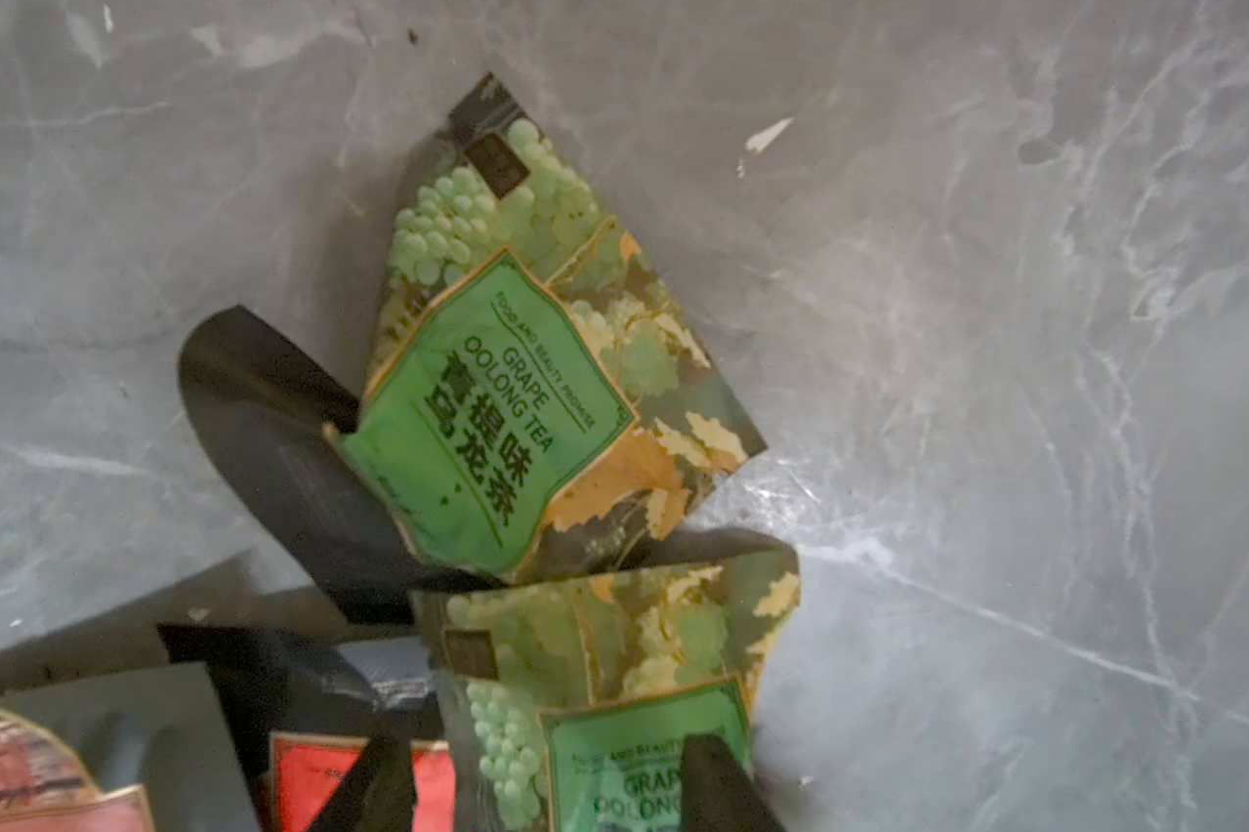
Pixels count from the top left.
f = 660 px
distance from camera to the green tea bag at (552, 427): 10.7 centimeters
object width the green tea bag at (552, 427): 5.7 centimeters
